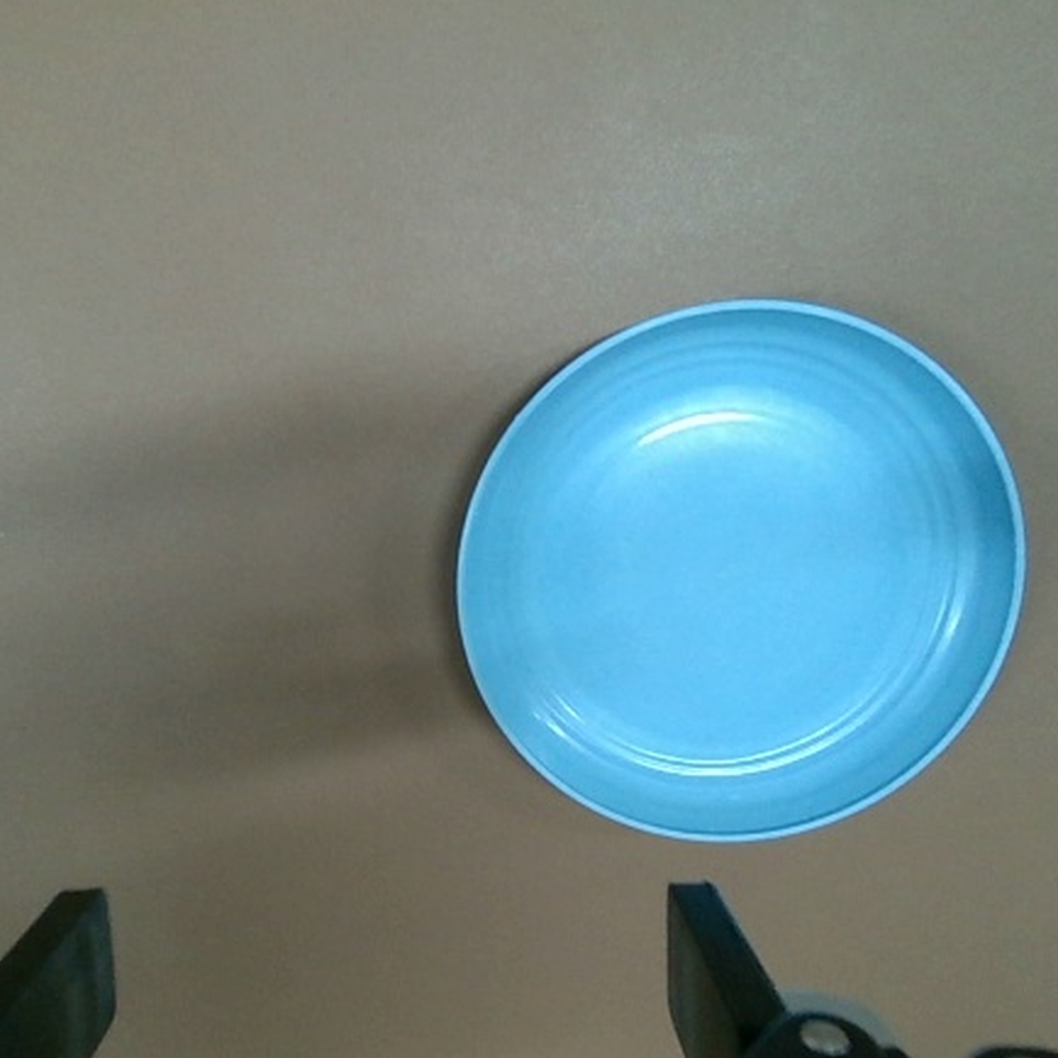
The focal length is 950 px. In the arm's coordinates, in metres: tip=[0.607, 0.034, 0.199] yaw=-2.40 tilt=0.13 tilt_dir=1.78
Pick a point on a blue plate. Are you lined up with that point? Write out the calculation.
Blue plate: at (742, 569)
Spot straight below the gripper: (456, 589)
Gap right in the picture ~ 0.107 m
Gap up in the picture ~ 0.008 m
Picture right, in the arm's axes = (cos(yaw), sin(yaw)) = (cos(-2.40), sin(-2.40)) = (-0.737, -0.675)
Picture up, in the arm's axes = (-sin(yaw), cos(yaw)) = (0.675, -0.737)
Move = gap right * picture right + gap up * picture up = 0.107 * (-0.737, -0.675) + 0.008 * (0.675, -0.737) = (-0.073, -0.078) m
Goal = tip + move = (0.607, 0.034) + (-0.073, -0.078) = (0.534, -0.044) m
Length of the move = sqrt((-0.073)**2 + (-0.078)**2) = 0.107 m
Lined up (within 0.02 m)? 0.107 >= 0.02, so no
